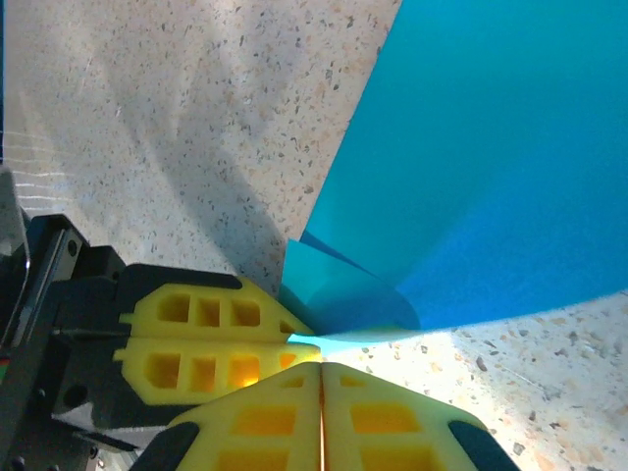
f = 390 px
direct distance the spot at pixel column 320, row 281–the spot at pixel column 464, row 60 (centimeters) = 8.2
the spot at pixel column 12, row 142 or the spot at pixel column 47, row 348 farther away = spot at pixel column 12, row 142
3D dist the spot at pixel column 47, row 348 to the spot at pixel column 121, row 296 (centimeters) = 2.4
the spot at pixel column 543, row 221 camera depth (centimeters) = 9.1
